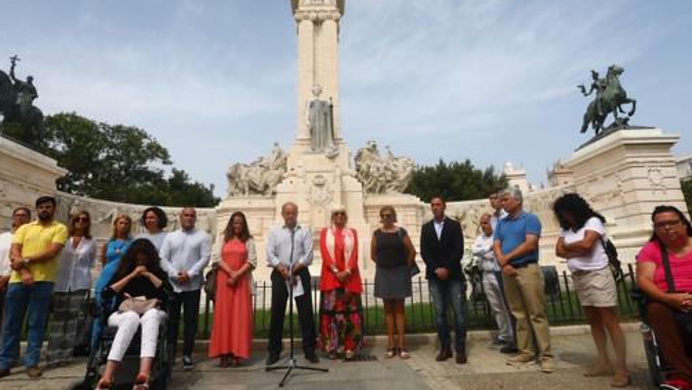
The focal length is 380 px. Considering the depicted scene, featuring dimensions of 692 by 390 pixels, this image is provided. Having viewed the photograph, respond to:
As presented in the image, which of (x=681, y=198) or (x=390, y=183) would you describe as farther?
(x=390, y=183)

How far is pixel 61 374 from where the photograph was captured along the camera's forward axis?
4141 millimetres

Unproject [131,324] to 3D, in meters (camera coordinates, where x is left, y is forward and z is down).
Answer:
(1.85, 3.25, 1.11)

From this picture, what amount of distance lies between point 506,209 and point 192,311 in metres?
3.88

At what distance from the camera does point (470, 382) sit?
3646 mm

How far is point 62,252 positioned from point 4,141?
7148 millimetres

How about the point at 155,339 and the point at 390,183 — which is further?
the point at 390,183

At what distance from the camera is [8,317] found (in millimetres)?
4143

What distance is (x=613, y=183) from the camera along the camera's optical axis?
40.3 ft

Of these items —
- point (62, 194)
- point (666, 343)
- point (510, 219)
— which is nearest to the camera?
point (666, 343)

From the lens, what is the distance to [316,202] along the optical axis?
12154 mm

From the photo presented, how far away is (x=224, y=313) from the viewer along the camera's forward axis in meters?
4.44

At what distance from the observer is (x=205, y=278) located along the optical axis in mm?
4708

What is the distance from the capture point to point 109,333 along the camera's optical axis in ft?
10.9

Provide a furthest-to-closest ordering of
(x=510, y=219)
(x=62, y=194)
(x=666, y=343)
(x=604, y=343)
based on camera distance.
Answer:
1. (x=62, y=194)
2. (x=510, y=219)
3. (x=604, y=343)
4. (x=666, y=343)

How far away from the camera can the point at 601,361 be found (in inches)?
148

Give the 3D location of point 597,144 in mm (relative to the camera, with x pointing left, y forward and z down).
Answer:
(-8205, 12705, -1659)

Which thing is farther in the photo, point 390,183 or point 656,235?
point 390,183

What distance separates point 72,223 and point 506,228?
5418 mm

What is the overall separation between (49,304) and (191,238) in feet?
5.68

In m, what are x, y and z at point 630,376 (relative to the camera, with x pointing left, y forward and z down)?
(-2.67, 3.69, 1.71)

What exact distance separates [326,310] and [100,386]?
2.55 m

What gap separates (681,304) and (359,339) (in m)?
3.11
